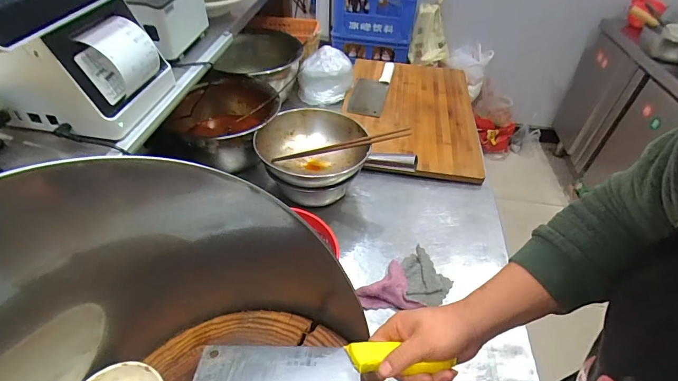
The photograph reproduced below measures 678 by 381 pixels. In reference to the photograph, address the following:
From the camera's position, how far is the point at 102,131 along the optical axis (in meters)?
0.437

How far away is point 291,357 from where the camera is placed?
0.402 m

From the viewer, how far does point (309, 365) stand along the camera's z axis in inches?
15.49

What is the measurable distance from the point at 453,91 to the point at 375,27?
0.758 meters

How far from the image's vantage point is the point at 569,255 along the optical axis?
38.5cm

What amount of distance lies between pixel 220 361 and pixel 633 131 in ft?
6.500

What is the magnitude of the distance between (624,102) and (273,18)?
4.976 ft

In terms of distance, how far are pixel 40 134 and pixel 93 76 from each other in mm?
104

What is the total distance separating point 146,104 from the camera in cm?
48.2

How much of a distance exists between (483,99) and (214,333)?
6.377 feet

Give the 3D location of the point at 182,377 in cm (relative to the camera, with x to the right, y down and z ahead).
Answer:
(-19.7, 23.6, 46.0)

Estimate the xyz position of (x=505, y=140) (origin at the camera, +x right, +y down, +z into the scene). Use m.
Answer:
(0.995, -0.301, 2.182)

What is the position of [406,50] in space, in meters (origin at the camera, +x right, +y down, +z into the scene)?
(0.349, -0.727, 1.894)

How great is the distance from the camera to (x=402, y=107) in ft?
3.509

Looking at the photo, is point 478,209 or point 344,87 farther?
point 344,87

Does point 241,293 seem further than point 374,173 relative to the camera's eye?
No

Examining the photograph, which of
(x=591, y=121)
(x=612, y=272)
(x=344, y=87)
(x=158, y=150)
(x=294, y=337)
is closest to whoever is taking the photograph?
(x=612, y=272)

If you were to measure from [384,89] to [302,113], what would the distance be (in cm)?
38.4

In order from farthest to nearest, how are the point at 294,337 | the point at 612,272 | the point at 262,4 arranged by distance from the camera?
the point at 262,4 → the point at 294,337 → the point at 612,272

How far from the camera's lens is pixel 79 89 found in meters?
0.402

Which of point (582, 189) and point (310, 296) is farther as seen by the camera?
point (582, 189)

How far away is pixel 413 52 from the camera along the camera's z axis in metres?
1.947

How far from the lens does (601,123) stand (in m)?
1.708
